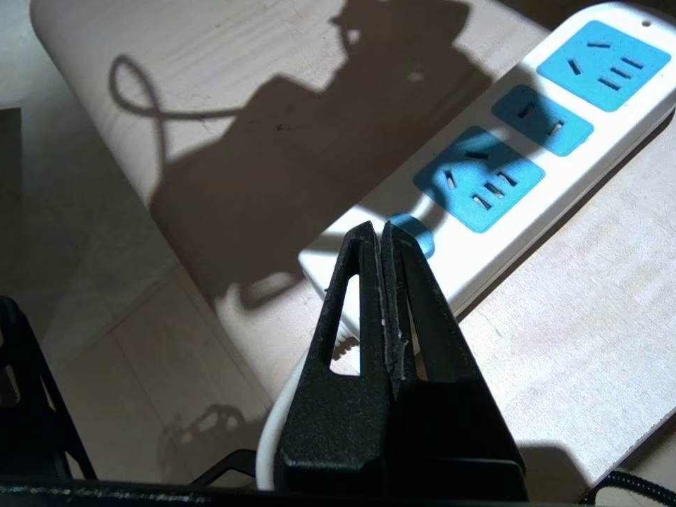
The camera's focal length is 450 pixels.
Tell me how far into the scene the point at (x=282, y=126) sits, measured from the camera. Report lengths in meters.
0.238 m.
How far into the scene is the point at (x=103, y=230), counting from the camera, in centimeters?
117.1 cm.
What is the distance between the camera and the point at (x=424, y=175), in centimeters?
15.6 cm.
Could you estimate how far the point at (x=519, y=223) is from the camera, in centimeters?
14.1 cm.
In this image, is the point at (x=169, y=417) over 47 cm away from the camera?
Yes.
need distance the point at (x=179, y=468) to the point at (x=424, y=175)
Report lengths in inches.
36.4 in.
